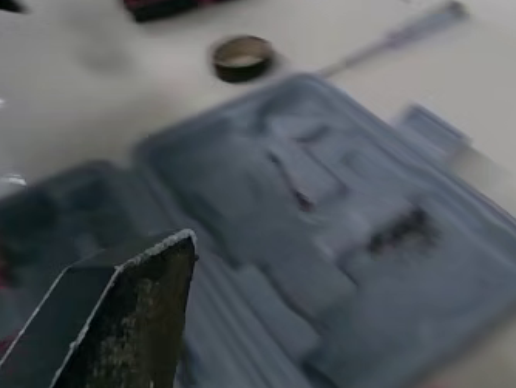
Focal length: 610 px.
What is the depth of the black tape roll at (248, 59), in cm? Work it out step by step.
Physical span: about 4.2 cm
Opposite edges: (212, 59), (274, 59)
Apparent span = 274 - 212 = 62 px
Depth = focal length * physical span / apparent span = 610 * 4.2 / 62 = 41.3 cm
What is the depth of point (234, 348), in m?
0.229
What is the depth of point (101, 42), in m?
0.449
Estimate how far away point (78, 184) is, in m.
0.302
